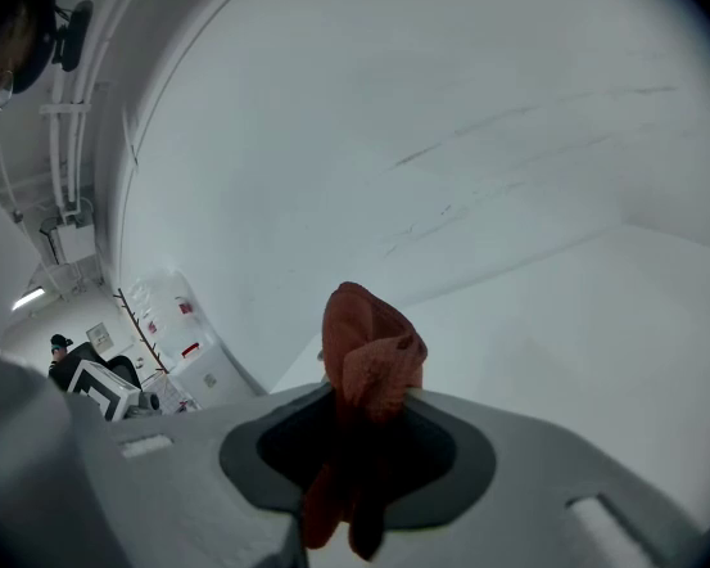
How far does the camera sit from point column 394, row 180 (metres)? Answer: Estimated at 0.411 m.
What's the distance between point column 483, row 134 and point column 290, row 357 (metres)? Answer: About 0.923 m, straight-line.
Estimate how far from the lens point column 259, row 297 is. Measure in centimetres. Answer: Looks like 67.9 cm.
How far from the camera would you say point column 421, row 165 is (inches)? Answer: Close to 15.0 in.
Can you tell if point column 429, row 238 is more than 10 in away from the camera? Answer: yes
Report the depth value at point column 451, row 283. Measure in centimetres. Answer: Estimated at 43.6 cm.
